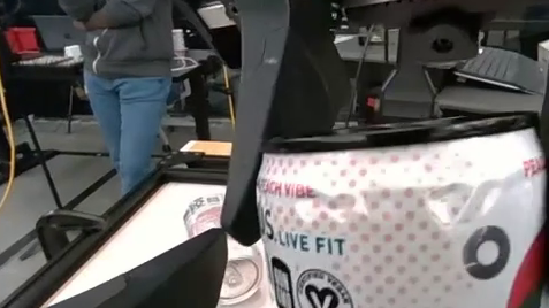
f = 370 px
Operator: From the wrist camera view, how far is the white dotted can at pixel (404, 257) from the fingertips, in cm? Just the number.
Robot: 5.0
